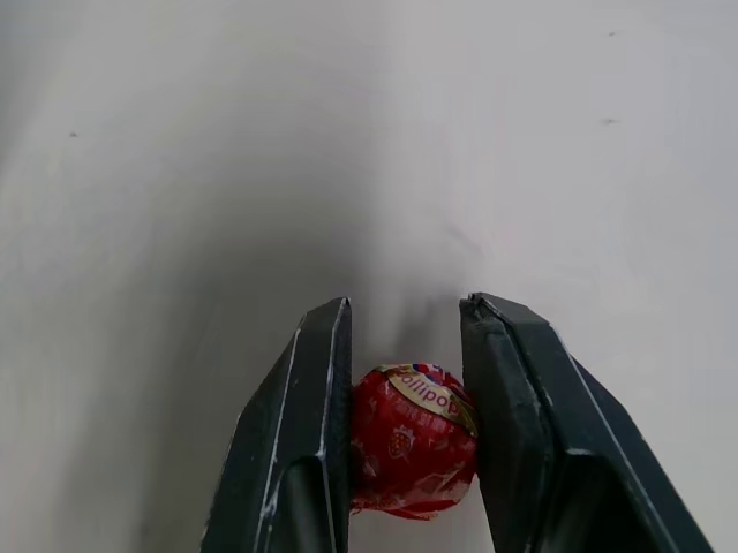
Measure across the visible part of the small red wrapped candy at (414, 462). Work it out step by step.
Real span ≈ 2.7 cm
Edges: (414, 364), (414, 519)
Span in the image = 519 - 364 = 155 px
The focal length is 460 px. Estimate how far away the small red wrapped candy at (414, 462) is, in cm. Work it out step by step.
Distance = focal length * real span / span in the image = 460 * 2.7 / 155 = 8.0 cm
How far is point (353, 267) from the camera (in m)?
0.117
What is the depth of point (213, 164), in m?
0.125
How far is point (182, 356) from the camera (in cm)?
10.6
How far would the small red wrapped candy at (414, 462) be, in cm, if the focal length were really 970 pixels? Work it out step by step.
Distance = focal length * real span / span in the image = 970 * 2.7 / 155 = 16.9 cm
